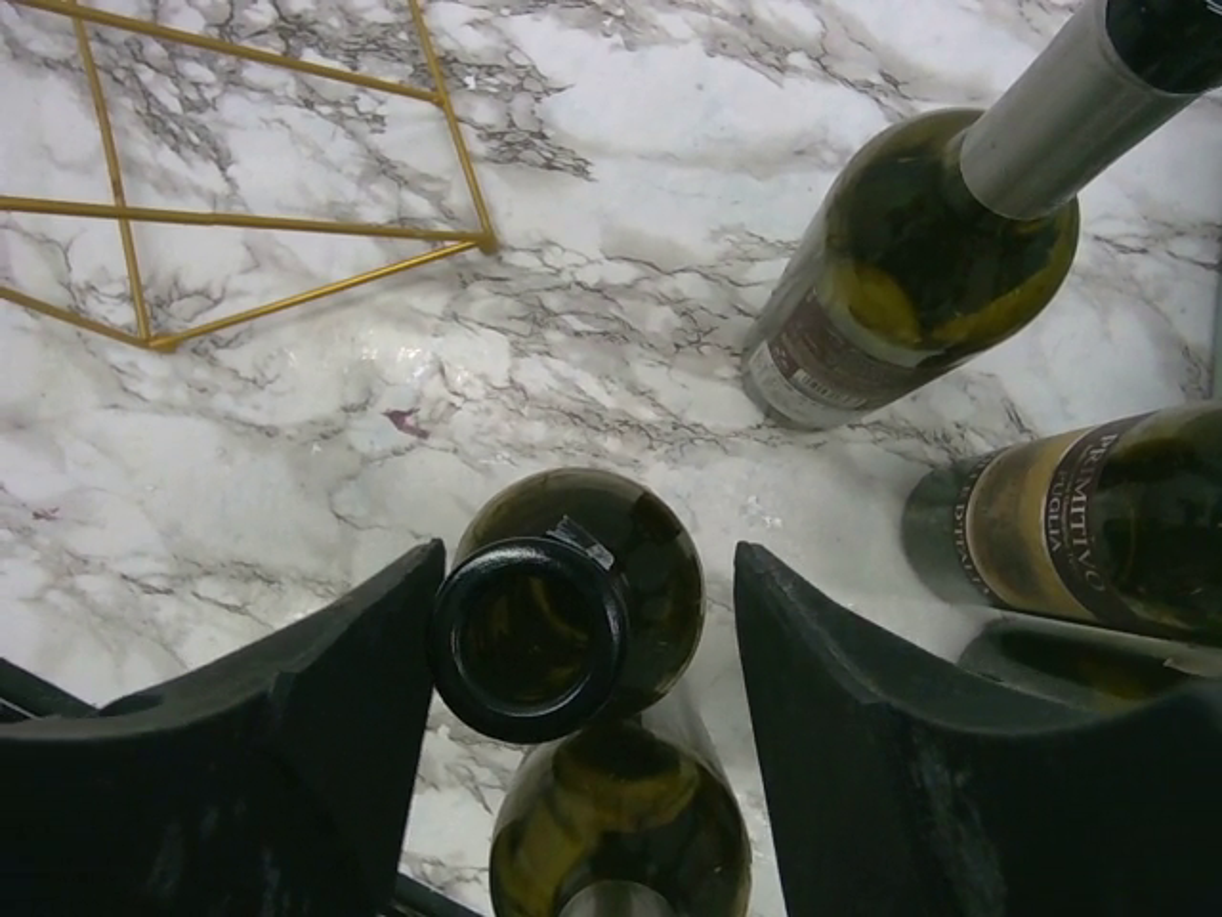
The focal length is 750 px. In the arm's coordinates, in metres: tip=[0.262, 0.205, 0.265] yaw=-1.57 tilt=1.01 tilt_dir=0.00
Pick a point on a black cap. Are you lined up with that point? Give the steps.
Black cap: pixel (516, 558)
Spot straight below the gripper: (587, 562)
Gap right in the picture ~ -0.008 m
Gap up in the picture ~ 0.000 m
Picture right, in the arm's axes = (cos(yaw), sin(yaw)) = (cos(-1.57), sin(-1.57)) = (0.001, -1.000)
Picture up, in the arm's axes = (-sin(yaw), cos(yaw)) = (1.000, 0.001)
Move = gap right * picture right + gap up * picture up = -0.008 * (0.001, -1.000) + 0.000 * (1.000, 0.001) = (0.000, 0.008) m
New position = tip + move = (0.262, 0.205) + (0.000, 0.008) = (0.262, 0.213) m
Distance to move = sqrt(0.000**2 + 0.008**2) = 0.008 m
Lined up (within 0.02 m)? 0.008 < 0.02, so yes
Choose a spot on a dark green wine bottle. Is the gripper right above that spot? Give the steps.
Dark green wine bottle: pixel (621, 820)
Spot straight below the gripper: (587, 562)
Gap right in the picture ~ 0.006 m
Gap up in the picture ~ -0.064 m
Picture right, in the arm's axes = (cos(yaw), sin(yaw)) = (cos(-1.57), sin(-1.57)) = (0.001, -1.000)
Picture up, in the arm's axes = (-sin(yaw), cos(yaw)) = (1.000, 0.001)
Move = gap right * picture right + gap up * picture up = 0.006 * (0.001, -1.000) + (-0.064) * (1.000, 0.001) = (-0.064, -0.006) m
New position = tip + move = (0.262, 0.205) + (-0.064, -0.006) = (0.198, 0.199) m
Distance to move = sqrt((-0.064)**2 + (-0.006)**2) = 0.064 m
Lined up (within 0.02 m)? 0.064 >= 0.02, so no
